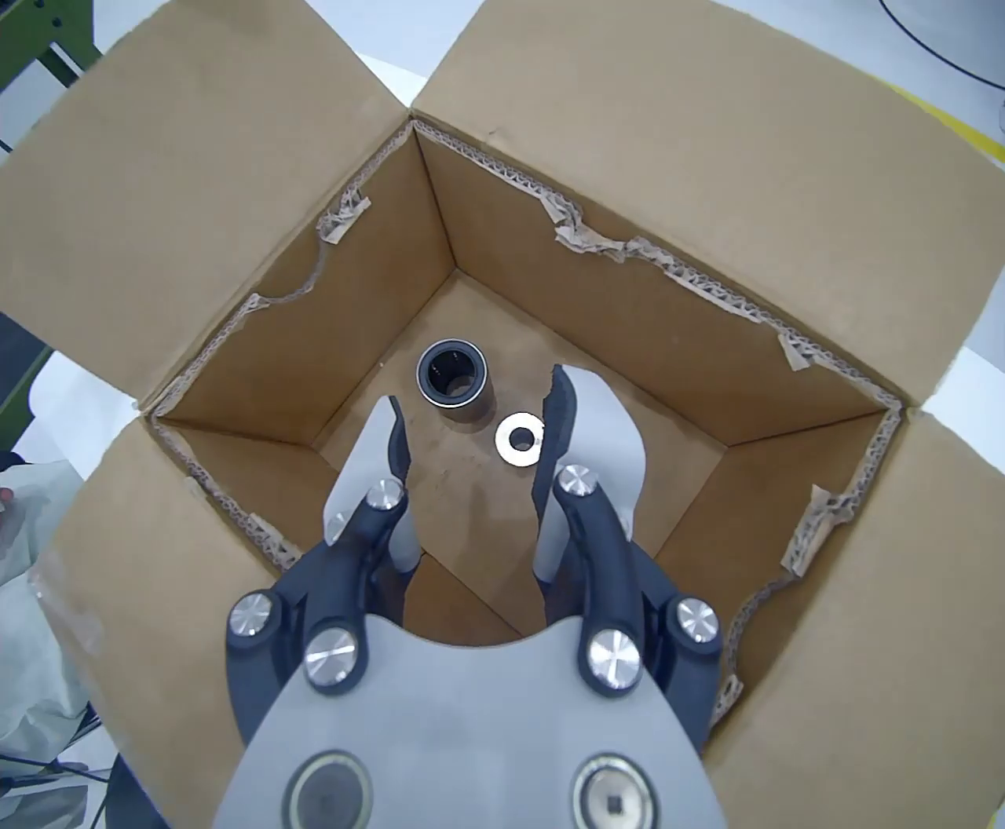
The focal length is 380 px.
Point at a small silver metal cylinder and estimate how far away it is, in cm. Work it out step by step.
Pixel: (451, 372)
Edges: (420, 390), (488, 374)
Size in the image = sqrt((488 - 420)^2 + (390 - 374)^2) = 70 px
Real size: about 4.9 cm
Depth = focal length * real size / size in the image = 380 * 4.9 / 70 = 26.6 cm
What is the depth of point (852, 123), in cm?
15.3
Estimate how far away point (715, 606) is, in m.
0.18
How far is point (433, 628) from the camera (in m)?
0.20
